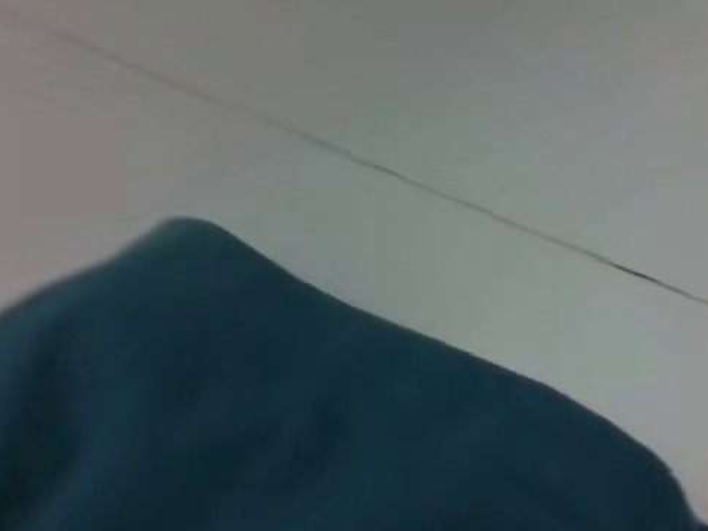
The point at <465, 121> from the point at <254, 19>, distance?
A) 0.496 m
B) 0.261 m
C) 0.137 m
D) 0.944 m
C) 0.137 m
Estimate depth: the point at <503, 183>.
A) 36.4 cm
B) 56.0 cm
A) 36.4 cm
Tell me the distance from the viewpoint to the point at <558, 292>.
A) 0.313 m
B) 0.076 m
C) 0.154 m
A) 0.313 m
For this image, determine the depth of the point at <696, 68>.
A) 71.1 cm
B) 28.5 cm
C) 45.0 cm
C) 45.0 cm
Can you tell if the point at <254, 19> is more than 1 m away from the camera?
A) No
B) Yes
A) No
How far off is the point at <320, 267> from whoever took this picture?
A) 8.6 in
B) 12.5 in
B) 12.5 in
